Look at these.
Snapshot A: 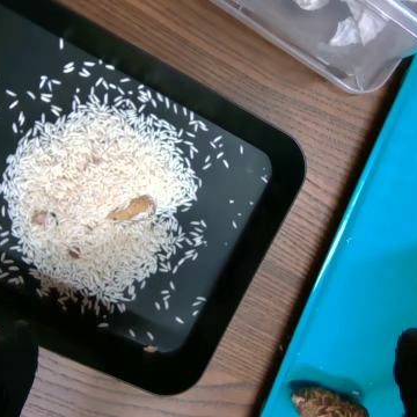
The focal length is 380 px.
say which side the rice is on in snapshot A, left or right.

Left.

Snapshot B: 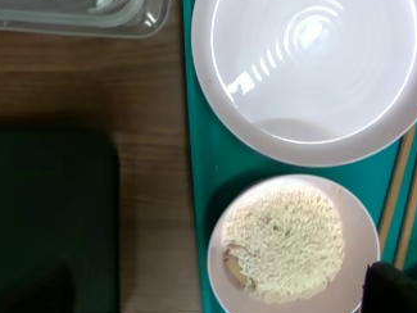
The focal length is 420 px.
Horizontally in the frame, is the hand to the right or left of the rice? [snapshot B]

Left.

